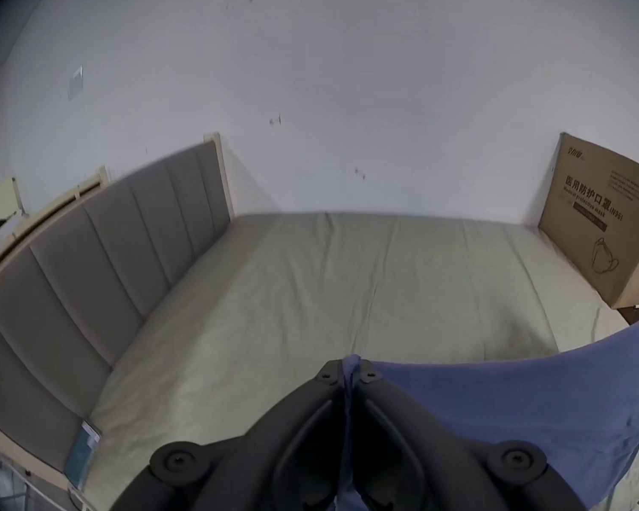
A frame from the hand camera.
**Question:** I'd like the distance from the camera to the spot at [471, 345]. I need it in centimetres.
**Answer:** 42.1 centimetres

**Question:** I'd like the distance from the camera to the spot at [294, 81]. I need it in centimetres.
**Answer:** 75.9 centimetres

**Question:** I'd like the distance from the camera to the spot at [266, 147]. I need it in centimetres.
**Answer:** 92.0 centimetres

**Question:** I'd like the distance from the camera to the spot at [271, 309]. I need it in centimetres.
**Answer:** 56.8 centimetres

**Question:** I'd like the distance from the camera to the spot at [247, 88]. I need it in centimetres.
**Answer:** 78.8 centimetres

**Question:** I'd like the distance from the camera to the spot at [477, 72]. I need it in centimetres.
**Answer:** 60.0 centimetres

